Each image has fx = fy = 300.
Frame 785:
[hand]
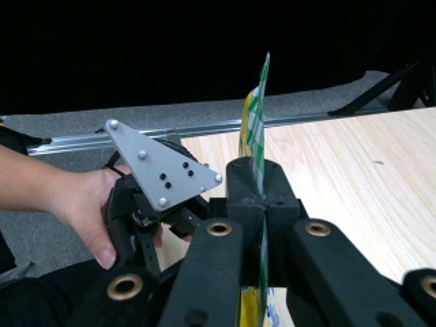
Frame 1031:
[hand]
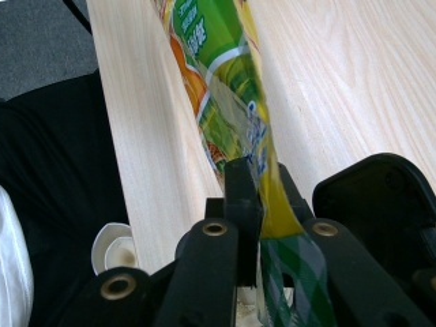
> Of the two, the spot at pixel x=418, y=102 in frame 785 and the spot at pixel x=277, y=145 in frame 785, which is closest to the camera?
Of the two, the spot at pixel x=418, y=102 in frame 785 and the spot at pixel x=277, y=145 in frame 785, the one nearest the camera is the spot at pixel x=277, y=145 in frame 785.
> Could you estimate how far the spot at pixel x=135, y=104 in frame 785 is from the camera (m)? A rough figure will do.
The range from the camera to the spot at pixel x=135, y=104 in frame 785 is 1.3 m.
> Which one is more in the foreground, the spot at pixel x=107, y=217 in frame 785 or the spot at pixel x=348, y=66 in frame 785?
Looking at the spot at pixel x=107, y=217 in frame 785 and the spot at pixel x=348, y=66 in frame 785, what sits nearer the lens is the spot at pixel x=107, y=217 in frame 785.
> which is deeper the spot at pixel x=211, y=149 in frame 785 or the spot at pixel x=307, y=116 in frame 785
As for the spot at pixel x=211, y=149 in frame 785 and the spot at pixel x=307, y=116 in frame 785, the farther away is the spot at pixel x=307, y=116 in frame 785.
